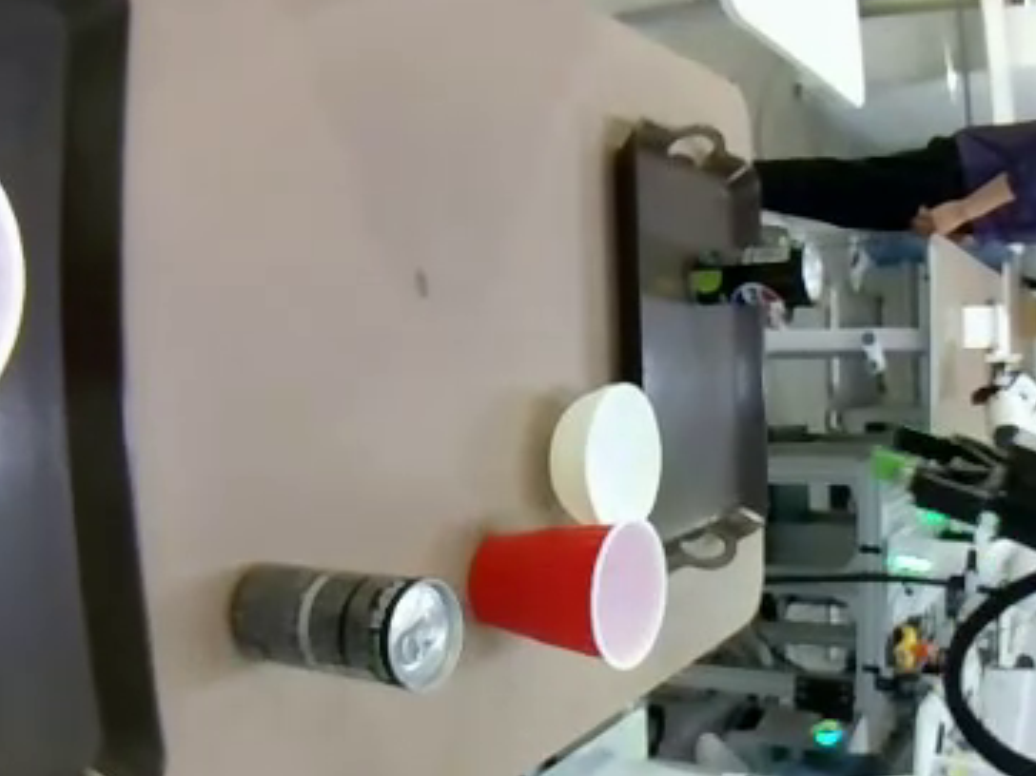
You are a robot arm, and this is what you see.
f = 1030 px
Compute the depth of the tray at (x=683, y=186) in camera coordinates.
roughly 100.6 cm
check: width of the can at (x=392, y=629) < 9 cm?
yes
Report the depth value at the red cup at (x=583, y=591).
roughly 70.4 cm
